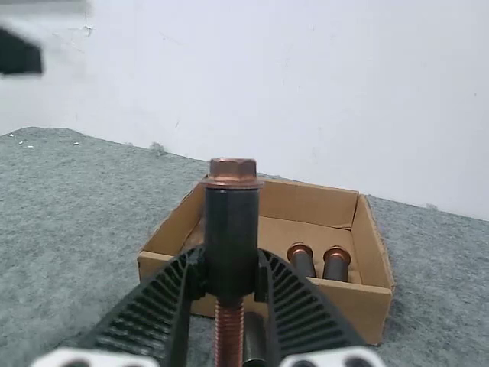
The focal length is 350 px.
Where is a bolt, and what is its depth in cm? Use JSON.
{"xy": [231, 170], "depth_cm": 11.3}
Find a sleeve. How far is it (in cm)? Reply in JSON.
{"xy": [230, 238], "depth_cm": 11.1}
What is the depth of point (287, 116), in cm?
46.3
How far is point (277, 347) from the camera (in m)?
0.081
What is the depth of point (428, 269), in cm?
30.0
